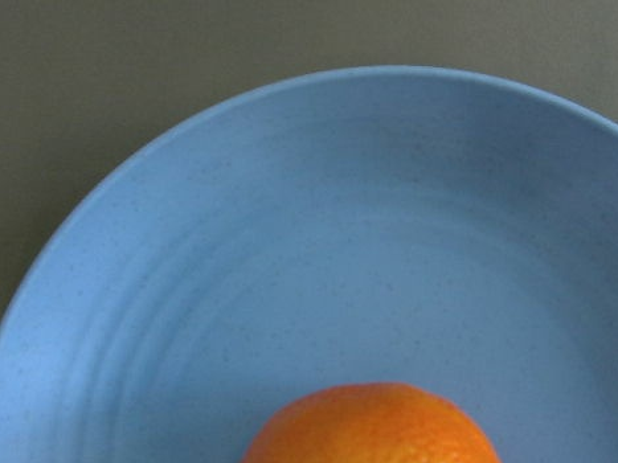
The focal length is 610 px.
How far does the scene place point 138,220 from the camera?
175mm

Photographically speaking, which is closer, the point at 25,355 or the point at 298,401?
the point at 298,401

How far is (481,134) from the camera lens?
165 mm

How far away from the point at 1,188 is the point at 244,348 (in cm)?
9.8

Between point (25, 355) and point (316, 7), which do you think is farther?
point (316, 7)

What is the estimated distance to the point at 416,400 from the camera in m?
0.14

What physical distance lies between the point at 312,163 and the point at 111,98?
0.247 ft

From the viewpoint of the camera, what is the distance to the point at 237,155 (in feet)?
0.57

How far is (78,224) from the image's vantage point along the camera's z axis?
0.551 ft

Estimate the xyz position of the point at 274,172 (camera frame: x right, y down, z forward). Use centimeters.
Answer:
(-1.0, -1.7, 17.9)

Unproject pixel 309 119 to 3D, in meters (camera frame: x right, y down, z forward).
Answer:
(0.000, -0.031, 0.171)

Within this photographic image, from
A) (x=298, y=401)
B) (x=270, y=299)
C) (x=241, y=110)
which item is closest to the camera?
(x=298, y=401)

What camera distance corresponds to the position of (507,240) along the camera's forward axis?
17.9 cm

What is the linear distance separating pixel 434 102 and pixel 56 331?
0.401 ft

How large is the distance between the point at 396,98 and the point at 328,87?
1.8 cm

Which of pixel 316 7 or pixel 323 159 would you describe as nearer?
pixel 323 159

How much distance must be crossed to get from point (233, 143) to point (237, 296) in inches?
1.87

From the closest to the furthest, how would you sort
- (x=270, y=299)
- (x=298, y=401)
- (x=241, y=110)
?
(x=298, y=401), (x=241, y=110), (x=270, y=299)

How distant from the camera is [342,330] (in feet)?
0.61

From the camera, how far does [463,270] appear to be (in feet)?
0.60

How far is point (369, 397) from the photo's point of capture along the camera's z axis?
0.14m

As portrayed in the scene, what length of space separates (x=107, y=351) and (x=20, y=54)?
10.6 centimetres

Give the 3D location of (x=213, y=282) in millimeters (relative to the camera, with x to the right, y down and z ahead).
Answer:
(-29, 15, 187)
